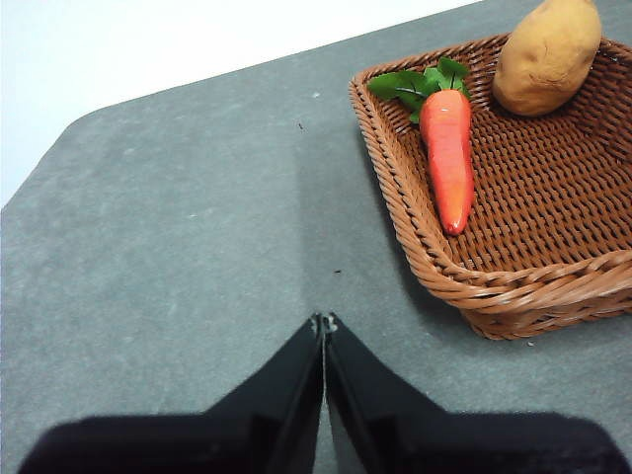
which of the wicker basket at <513, 286> and the spot at pixel <351, 75> does the camera see from farther away
Answer:
The spot at pixel <351, 75>.
How far away from the viewer does the spot at pixel <29, 97> sit? Answer in inches.
Answer:
Approximately 27.1 inches.
Who is nearer to the camera, the spot at pixel <435, 131> or the spot at pixel <194, 205>?
Answer:
The spot at pixel <435, 131>.
How far into the scene is the spot at pixel <115, 243>, counting from the camera? Answer in inches.
Answer:
Approximately 15.2 inches.
What's the range from the camera to the spot at pixel <11, 363>? Answer in inches.
Answer:
Approximately 11.7 inches.
Roughly how far is the spot at pixel <194, 205> from the wicker basket at <513, 286> in the actual scene? Answer in inches.
Answer:
Approximately 11.8 inches.
how far the spot at pixel <115, 243> from the spot at pixel <418, 326>
Answer in inches.
Answer:
Approximately 10.7 inches.
Is the spot at pixel <418, 326> in excess of 4 inches from the lens? Write 1 for yes and 0 for no.
Answer:
1
